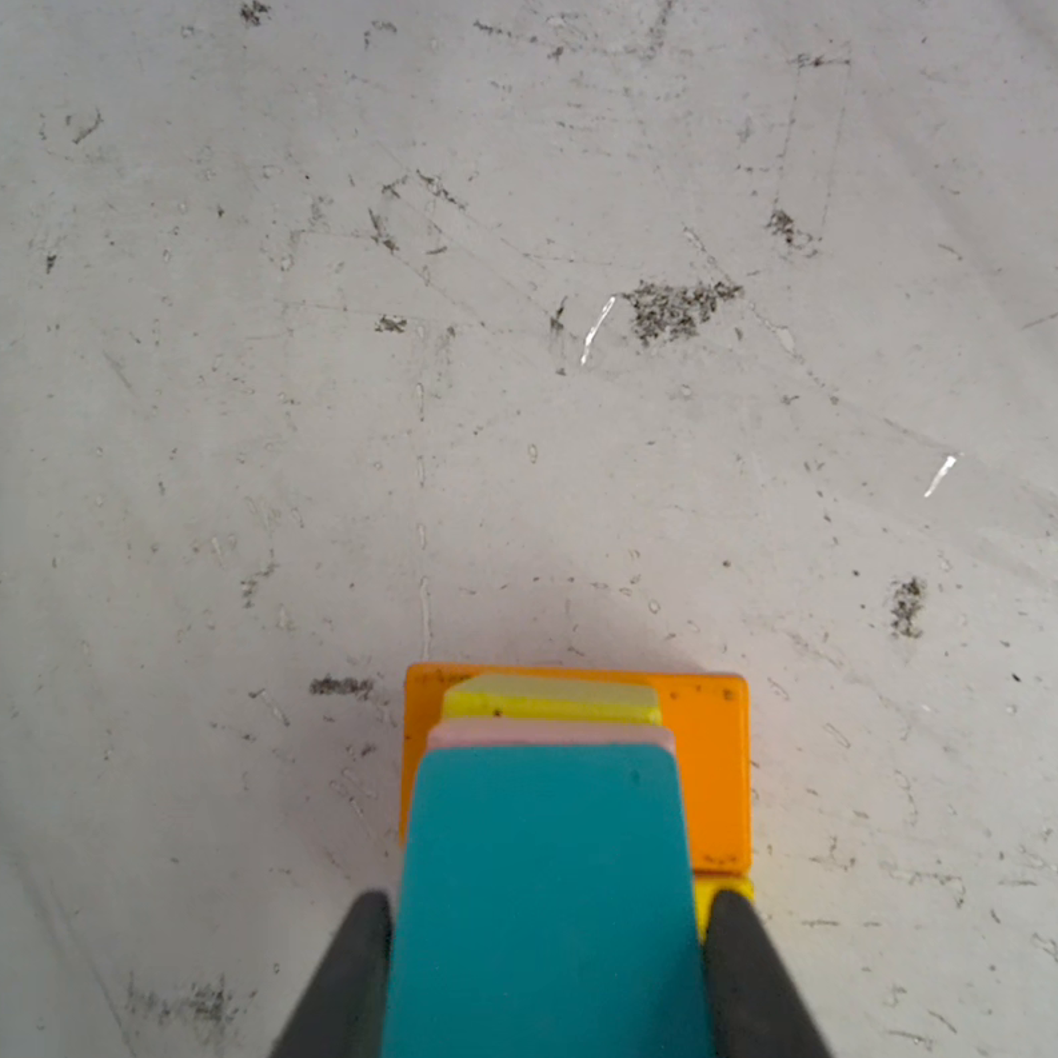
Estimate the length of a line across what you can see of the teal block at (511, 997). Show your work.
Physical size ~ 2.8 cm
Edge pixels: (387, 997), (705, 997)
Size in pixels = 705 - 387 = 318 px
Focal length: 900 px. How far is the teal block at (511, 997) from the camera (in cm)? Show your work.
Distance from the camera = focal length * physical size / size in pixels = 900 * 2.8 / 318 = 7.9 cm
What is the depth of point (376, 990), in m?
0.08
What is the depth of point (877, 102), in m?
0.22
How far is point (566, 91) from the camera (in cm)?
23.5
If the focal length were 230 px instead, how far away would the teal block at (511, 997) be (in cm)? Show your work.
Distance from the camera = focal length * physical size / size in pixels = 230 * 2.8 / 318 = 2.0 cm
